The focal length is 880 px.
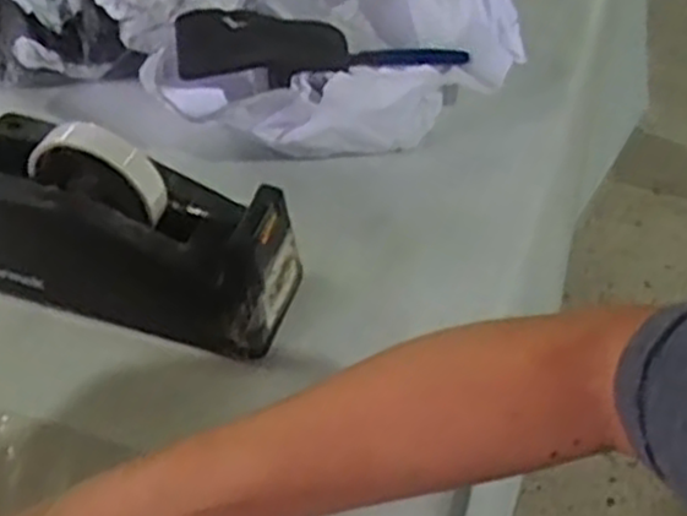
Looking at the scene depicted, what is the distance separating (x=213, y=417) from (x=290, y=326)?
0.258 feet

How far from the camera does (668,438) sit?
32.5cm

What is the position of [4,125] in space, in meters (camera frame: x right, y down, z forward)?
(-0.211, -0.082, 0.548)

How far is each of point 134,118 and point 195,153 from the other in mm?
63

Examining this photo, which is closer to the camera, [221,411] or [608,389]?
[608,389]

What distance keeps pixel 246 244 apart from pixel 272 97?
0.140 metres

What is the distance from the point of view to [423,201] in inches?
25.77

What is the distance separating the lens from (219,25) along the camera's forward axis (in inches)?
24.52

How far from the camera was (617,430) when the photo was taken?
35.2cm

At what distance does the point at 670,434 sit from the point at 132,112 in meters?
0.498

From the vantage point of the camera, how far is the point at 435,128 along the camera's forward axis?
673mm

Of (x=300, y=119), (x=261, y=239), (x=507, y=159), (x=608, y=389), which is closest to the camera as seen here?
(x=608, y=389)

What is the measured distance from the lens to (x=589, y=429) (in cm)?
35.4

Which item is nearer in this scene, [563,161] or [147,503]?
[147,503]

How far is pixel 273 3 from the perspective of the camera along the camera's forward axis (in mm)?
727

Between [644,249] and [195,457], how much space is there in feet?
4.533

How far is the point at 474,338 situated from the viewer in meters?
0.372

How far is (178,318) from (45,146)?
0.126 metres

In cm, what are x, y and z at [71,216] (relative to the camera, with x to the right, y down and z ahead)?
(-15.5, -2.4, 50.4)

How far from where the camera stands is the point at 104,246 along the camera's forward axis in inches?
20.14

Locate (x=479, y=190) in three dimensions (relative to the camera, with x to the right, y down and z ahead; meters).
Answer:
(0.103, -0.051, 0.667)

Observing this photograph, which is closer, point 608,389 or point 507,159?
point 608,389

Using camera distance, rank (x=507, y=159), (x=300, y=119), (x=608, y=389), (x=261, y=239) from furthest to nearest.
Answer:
(x=507, y=159), (x=300, y=119), (x=261, y=239), (x=608, y=389)
